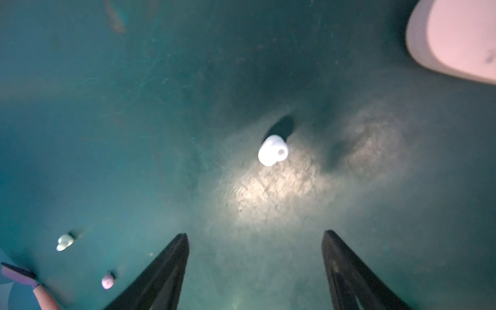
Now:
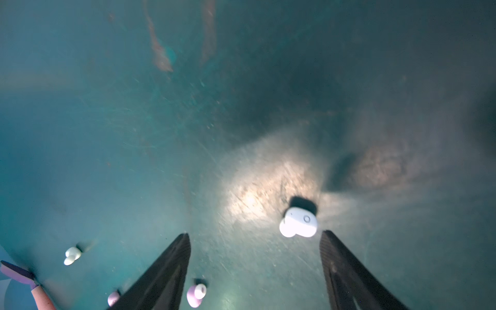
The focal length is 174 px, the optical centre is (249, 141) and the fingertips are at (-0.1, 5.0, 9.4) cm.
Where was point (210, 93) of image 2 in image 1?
[160, 48]
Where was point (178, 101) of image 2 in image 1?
[135, 61]
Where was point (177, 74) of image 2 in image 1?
[130, 34]
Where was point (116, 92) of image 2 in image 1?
[82, 63]
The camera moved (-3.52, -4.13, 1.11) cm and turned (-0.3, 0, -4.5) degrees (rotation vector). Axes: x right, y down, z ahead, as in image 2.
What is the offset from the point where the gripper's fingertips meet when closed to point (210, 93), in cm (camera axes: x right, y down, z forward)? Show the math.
Same point in image 1: (160, 48)
Lens distortion: small
Without the rotation = (160, 48) rotated by (0.3, 0, 4.5) degrees = (167, 40)
Shift in y = 40 - 93 = -53 px
Pixels from centre = 40 - 141 = -101 px
Depth = (focal length * move down - pixels from centre * move ahead) / shift = (174 * (-4.13) - (-101) * 1.11) / (-53) = (-718.62 - (-112.11)) / (-53) = -606.51 / (-53) = 11.4 cm
Right of the camera ≈ -2.6 cm
Down from the camera ≈ -2.9 cm
From the fingertips = (right, down, depth) - fingertips = (-2.6, -2.9, 11.4) - (-0.1, 5.0, 9.4) = (-2.5, -7.9, 2.0) cm
Would closing now pinch that exact spot? no
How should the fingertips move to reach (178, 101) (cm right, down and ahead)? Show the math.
Same point in image 1: (135, 61)
Lens distortion: small
Without the rotation = (135, 61) rotated by (0.3, 0, 4.5) degrees = (141, 51)
Shift in y = 51 - 101 = -50 px
Pixels from centre = 51 - 141 = -90 px
Depth = (focal length * move down - pixels from centre * move ahead) / shift = (174 * (-4.13) - (-90) * 1.11) / (-50) = (-718.62 - (-99.9)) / (-50) = -618.72 / (-50) = 12.4 cm
Right of the camera ≈ -5.1 cm
Down from the camera ≈ -2.6 cm
From the fingertips = (right, down, depth) - fingertips = (-5.1, -2.6, 12.4) - (-0.1, 5.0, 9.4) = (-5.0, -7.6, 3.0) cm
Would closing now pinch that exact spot? no
